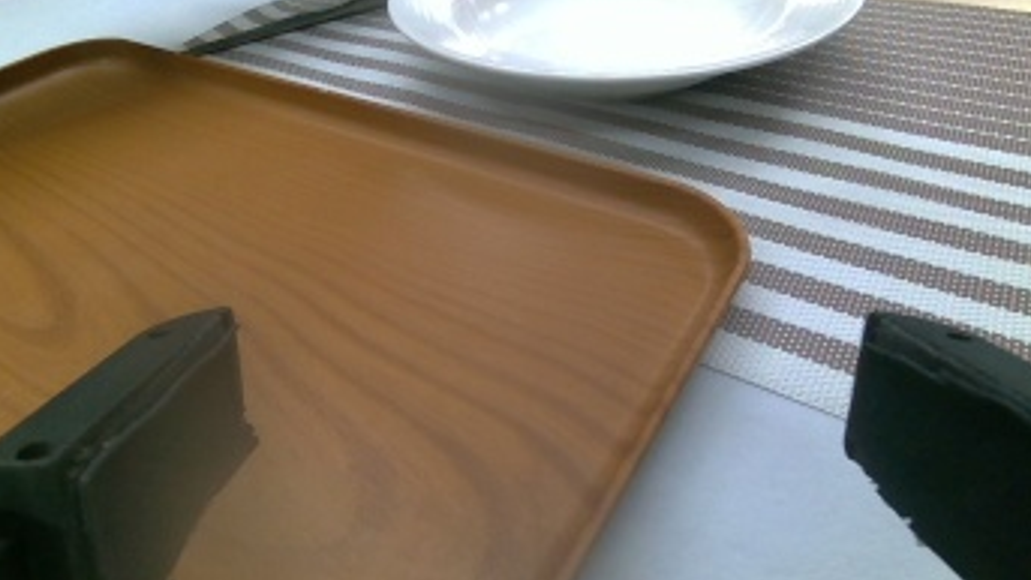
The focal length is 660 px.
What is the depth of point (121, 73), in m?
0.346
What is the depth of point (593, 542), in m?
0.133
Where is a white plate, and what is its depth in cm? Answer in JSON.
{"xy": [584, 13], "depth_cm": 34.7}
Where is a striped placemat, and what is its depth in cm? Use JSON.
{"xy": [906, 154], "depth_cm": 23.9}
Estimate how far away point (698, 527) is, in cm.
14.6
